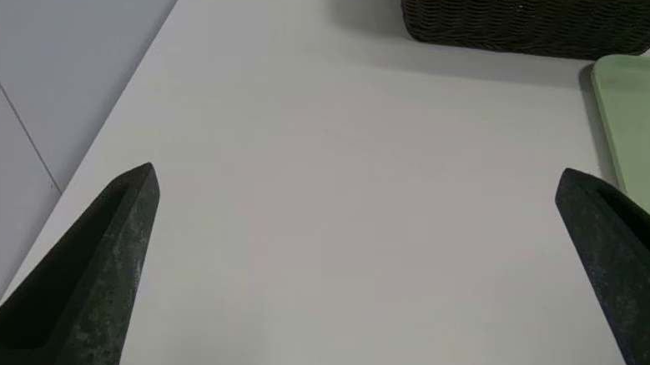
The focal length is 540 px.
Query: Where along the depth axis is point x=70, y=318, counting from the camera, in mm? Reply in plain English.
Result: Around 77mm.
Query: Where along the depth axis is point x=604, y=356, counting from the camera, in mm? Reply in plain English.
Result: Close to 330mm.
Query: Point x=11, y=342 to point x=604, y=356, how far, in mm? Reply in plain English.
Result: 347mm or so.
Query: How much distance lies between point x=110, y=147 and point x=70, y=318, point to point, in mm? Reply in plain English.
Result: Just about 389mm.
